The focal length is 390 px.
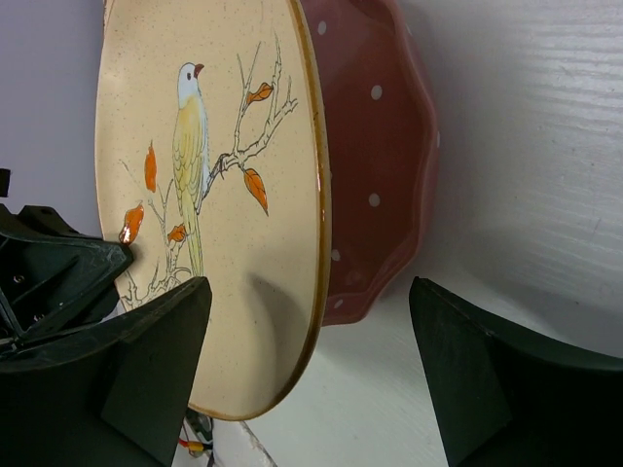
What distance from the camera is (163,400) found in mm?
103

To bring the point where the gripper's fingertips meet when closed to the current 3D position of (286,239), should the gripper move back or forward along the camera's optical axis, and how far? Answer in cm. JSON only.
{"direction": "back", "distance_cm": 3.8}

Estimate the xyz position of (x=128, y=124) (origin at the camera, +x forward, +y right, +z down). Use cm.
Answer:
(21.0, -9.9, -6.0)

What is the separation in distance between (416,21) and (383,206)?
0.081m

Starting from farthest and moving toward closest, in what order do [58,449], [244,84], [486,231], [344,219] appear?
[344,219] > [486,231] > [244,84] > [58,449]

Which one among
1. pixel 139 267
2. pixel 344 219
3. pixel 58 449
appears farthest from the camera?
pixel 139 267

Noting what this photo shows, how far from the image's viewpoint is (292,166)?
10.5 cm

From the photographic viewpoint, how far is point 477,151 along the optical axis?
15.2 centimetres

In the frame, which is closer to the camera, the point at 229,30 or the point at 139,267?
the point at 229,30

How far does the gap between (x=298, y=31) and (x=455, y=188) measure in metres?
0.097

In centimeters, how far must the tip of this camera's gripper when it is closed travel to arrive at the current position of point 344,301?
5.3

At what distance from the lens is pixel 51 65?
536mm

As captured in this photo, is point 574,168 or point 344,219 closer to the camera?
point 574,168

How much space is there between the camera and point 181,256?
182 millimetres

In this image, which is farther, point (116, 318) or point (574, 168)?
point (574, 168)

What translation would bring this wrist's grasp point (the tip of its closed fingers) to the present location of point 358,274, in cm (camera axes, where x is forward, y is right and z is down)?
(4.1, 2.5, 0.0)

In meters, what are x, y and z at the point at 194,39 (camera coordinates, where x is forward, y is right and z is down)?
(0.147, -0.044, -0.075)

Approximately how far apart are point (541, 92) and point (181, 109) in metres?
0.140

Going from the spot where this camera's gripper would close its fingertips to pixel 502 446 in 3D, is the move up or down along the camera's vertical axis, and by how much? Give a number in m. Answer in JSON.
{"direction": "down", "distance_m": 0.022}

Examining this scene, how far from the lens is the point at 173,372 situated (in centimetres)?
11.1

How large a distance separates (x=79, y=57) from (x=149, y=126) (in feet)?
1.575

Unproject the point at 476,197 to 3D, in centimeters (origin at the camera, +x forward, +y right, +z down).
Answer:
(15.5, 6.9, -1.4)

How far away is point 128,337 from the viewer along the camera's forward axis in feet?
0.285

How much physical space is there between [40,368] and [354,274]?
0.482ft

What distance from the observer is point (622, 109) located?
0.116 m

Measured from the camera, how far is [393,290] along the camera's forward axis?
196 millimetres

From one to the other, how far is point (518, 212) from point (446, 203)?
0.099ft
